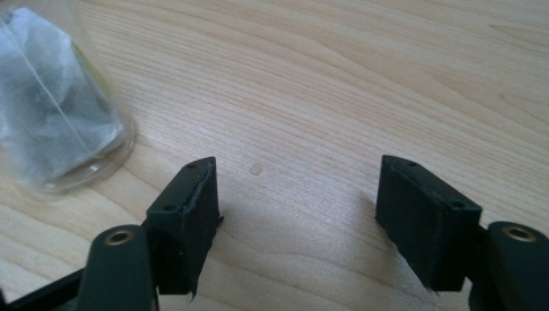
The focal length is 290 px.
Of point [477, 77] and the tea bag near [50, 110], which is a longer way from the camera?
point [477, 77]
Of point [471, 269] and point [49, 67], which is a longer way from the camera?
point [49, 67]
What's the camera's distance to point [496, 165]? (Unit: centimeters) Just the number.
11.8
Tell me the distance between the camera and point [82, 199]. (Unit: centimeters) Just the number.
11.0
How far is point [223, 173] from where the picture was taken? (Unit: centimeters) Just the number.
11.6
Can you tell if point [162, 179] is more than 6.4 centimetres away from the camera? Return a boolean.
True
